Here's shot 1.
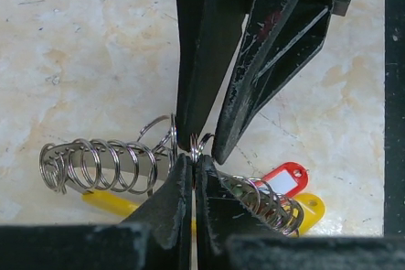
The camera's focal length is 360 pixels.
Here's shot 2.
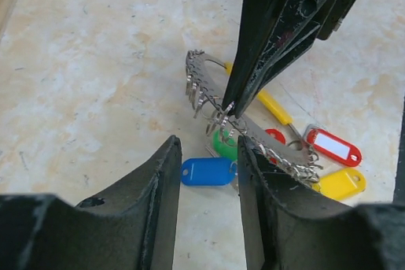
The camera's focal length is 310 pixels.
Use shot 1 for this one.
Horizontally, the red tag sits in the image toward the right.
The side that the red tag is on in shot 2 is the right.
